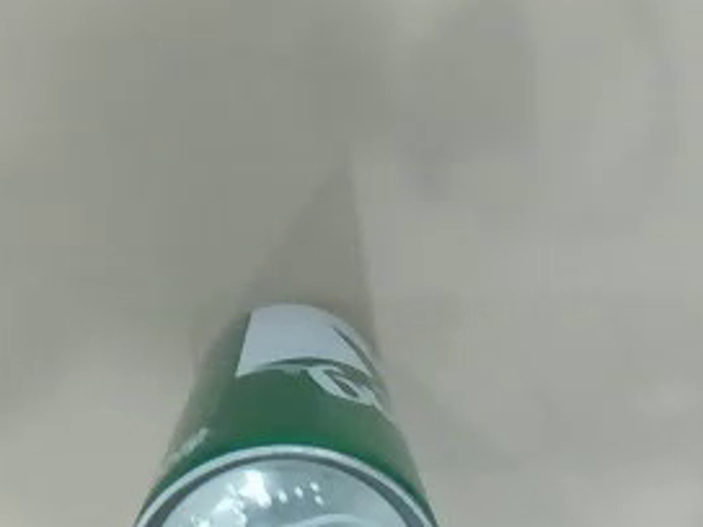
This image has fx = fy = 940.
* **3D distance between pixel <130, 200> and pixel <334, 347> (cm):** 8.4
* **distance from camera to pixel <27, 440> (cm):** 26.4
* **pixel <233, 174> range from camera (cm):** 25.9
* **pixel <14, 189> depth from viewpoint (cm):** 25.5
